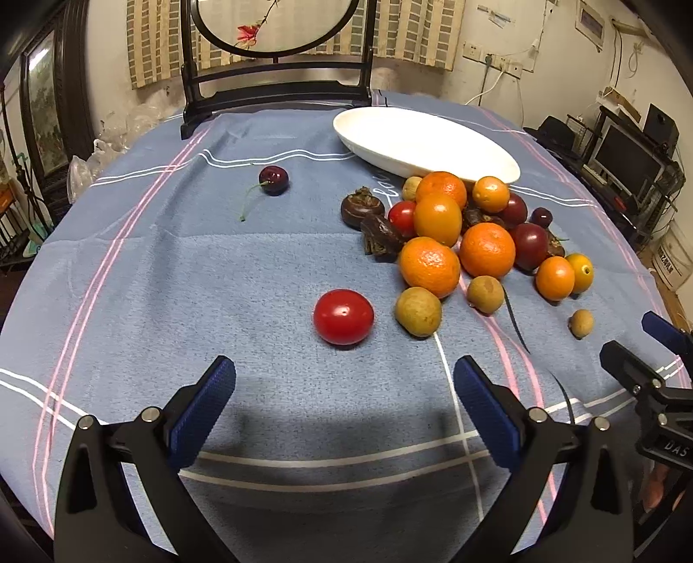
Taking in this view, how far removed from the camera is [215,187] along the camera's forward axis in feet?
0.805

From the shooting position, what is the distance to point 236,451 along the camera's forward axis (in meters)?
0.106

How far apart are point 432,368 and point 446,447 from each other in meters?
0.047

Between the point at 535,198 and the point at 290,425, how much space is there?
0.401m

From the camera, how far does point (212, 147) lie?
28.9 centimetres

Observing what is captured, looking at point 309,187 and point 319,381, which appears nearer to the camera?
point 319,381

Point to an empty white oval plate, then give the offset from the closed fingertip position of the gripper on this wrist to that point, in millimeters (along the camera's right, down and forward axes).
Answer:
(433, 143), offset (139, -249, 218)

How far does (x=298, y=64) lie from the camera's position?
35.8 cm

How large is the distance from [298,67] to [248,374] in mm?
503

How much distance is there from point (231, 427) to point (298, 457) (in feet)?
0.125

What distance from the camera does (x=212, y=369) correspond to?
0.300 feet

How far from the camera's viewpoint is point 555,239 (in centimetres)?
20.4

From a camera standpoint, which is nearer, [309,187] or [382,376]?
[382,376]

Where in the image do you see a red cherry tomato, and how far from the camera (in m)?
(343, 317), 0.135 m

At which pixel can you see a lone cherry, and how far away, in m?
(273, 180), 0.230 m

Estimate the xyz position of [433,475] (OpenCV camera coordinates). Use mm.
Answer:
(45, 95, 101)

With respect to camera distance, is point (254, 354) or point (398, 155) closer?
point (254, 354)

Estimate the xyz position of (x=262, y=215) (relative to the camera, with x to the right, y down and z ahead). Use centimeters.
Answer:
(-7.0, -6.0, 21.9)

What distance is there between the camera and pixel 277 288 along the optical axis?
0.172 meters

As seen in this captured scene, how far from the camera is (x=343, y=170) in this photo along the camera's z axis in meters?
0.274
